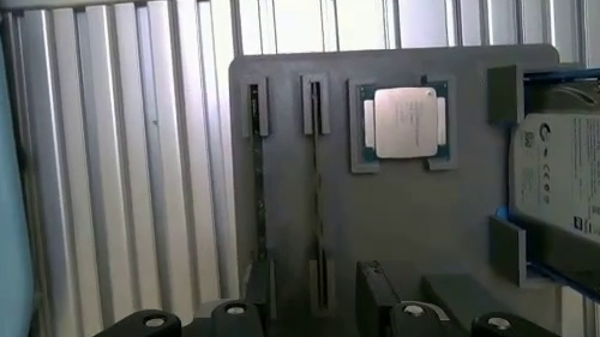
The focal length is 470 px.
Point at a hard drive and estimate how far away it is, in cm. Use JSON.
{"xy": [585, 152], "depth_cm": 21.8}
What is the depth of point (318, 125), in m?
0.280
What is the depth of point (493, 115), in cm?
28.5
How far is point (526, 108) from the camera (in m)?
0.270
